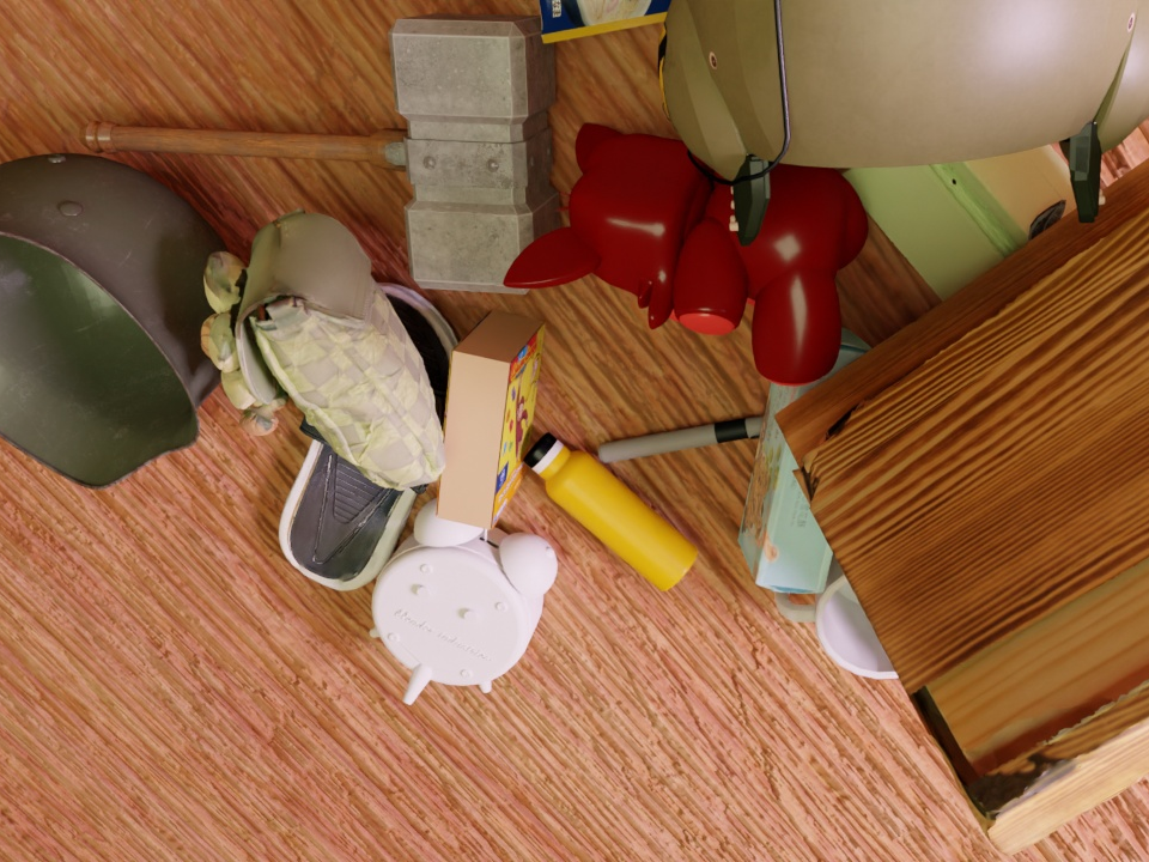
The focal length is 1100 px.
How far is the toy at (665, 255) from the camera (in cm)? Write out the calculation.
Edges: (522, 250), (835, 362)
Real span ≈ 20.3 cm
Span in pixels = sqrt((835 - 522)^2 + (362 - 250)^2) = 332 px
Depth = focal length * real span / span in pixels = 1100 * 20.3 / 332 = 67.3 cm
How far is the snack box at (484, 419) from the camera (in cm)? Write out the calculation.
Edges: (503, 311), (478, 527)
Real span ≈ 15.3 cm
Span in pixels = sqrt((503 - 478)^2 + (527 - 311)^2) = 217 px
Depth = focal length * real span / span in pixels = 1100 * 15.3 / 217 = 77.6 cm
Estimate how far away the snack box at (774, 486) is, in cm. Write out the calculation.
Edges: (844, 329), (797, 593)
Real span ≈ 18.2 cm
Span in pixels = sqrt((844 - 797)^2 + (593 - 329)^2) = 268 px
Depth = focal length * real span / span in pixels = 1100 * 18.2 / 268 = 74.7 cm
